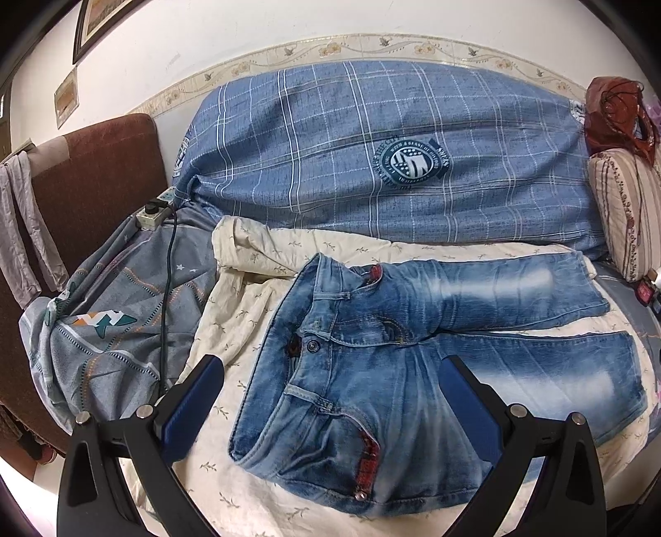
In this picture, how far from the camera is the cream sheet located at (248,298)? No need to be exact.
43 cm
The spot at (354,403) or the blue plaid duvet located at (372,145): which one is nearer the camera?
the spot at (354,403)
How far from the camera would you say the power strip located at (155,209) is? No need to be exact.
47 cm
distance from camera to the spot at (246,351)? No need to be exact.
35 cm
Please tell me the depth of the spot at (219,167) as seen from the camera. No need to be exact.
49 cm
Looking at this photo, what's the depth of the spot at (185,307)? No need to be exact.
35 cm
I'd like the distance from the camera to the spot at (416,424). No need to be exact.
21 cm
